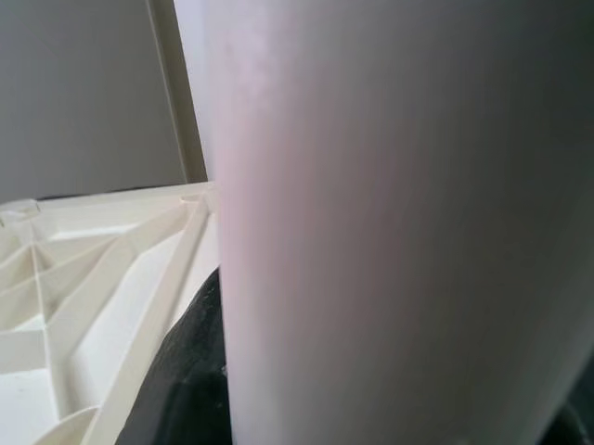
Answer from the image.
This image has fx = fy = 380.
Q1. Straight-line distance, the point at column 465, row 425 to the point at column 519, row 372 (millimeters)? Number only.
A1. 13

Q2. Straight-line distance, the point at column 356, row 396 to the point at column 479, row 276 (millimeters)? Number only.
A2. 28

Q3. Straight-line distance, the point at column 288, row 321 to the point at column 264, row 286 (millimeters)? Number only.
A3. 7

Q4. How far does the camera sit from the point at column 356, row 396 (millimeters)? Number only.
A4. 63

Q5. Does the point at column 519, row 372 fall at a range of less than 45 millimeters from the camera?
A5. nope

